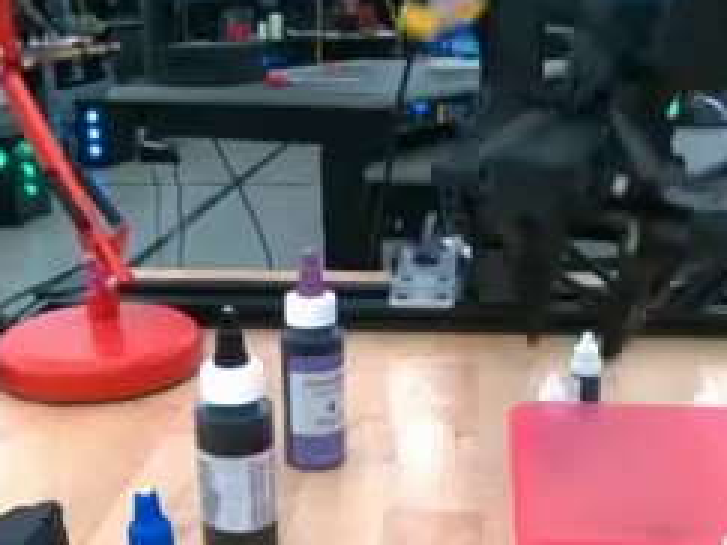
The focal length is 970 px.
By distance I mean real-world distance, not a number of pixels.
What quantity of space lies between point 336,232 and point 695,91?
0.819m

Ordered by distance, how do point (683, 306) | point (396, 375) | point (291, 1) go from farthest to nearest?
1. point (291, 1)
2. point (683, 306)
3. point (396, 375)

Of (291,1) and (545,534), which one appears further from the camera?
(291,1)

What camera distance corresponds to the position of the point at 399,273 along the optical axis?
0.824 meters

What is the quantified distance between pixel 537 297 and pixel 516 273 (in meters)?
0.022

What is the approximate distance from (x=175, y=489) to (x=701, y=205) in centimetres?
30.2

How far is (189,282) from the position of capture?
2.727 feet

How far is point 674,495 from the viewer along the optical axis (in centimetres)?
50.6

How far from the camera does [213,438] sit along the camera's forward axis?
0.422 metres

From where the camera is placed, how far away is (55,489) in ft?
1.691

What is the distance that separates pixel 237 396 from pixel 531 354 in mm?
339

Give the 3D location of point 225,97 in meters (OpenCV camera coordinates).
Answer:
(-0.173, -0.216, 1.223)

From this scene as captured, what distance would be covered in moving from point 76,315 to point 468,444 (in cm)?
32.9

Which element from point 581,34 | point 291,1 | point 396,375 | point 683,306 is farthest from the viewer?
point 291,1

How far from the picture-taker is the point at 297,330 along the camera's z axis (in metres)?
0.516

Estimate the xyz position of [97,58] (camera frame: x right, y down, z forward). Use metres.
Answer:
(-1.170, -0.930, 4.269)

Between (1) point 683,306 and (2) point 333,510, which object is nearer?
(2) point 333,510

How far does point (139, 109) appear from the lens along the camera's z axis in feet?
4.147

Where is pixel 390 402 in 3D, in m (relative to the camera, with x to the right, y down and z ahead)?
(0.017, 0.085, 0.629)

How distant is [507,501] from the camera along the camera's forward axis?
1.644ft

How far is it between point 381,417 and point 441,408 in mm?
41

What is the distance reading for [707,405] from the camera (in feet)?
2.041
